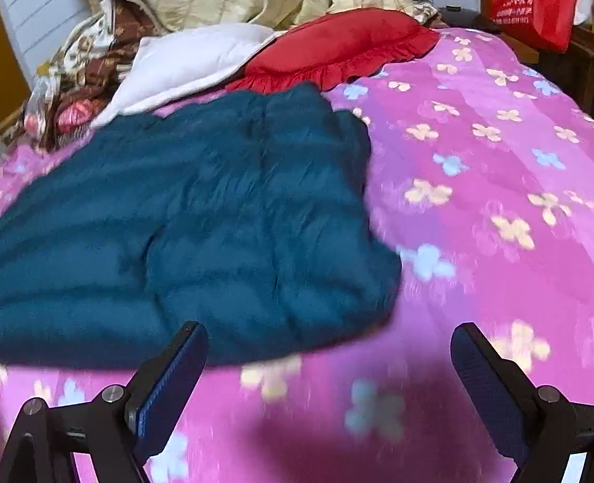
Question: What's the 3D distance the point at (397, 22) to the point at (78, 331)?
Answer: 677 mm

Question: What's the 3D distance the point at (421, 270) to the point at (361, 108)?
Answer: 263 mm

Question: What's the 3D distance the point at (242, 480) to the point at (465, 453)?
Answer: 132 mm

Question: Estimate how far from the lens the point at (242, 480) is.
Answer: 154 mm

